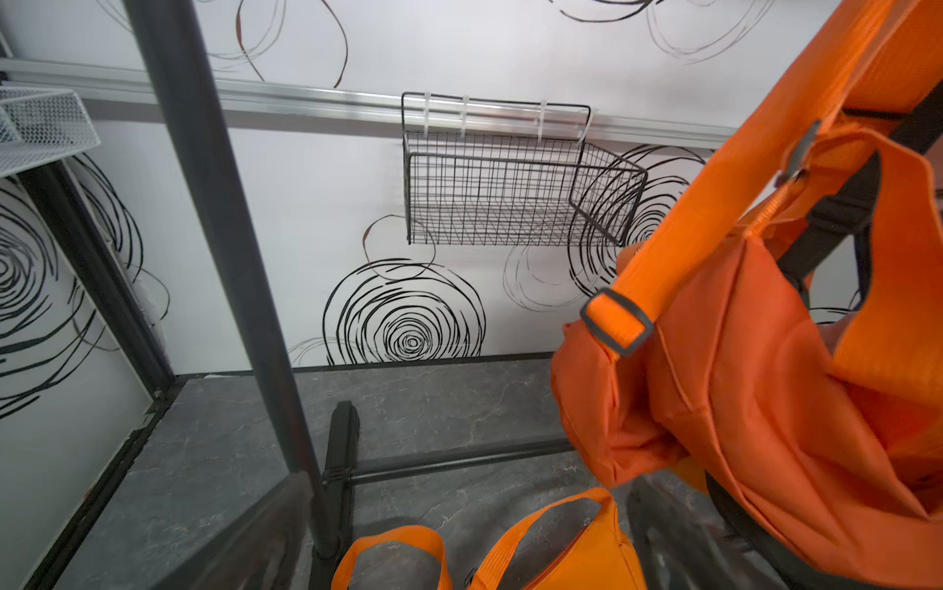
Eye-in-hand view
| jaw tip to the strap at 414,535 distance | 37.6 cm. |
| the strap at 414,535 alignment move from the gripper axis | Left by 6.5 cm / down by 32.8 cm. |
